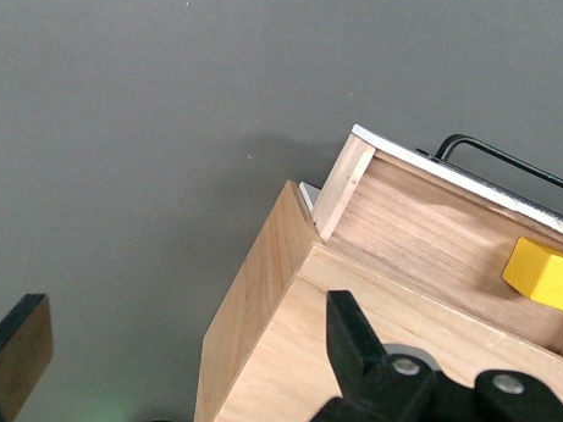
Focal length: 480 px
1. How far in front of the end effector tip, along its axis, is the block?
26.7 centimetres
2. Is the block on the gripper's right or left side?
Right
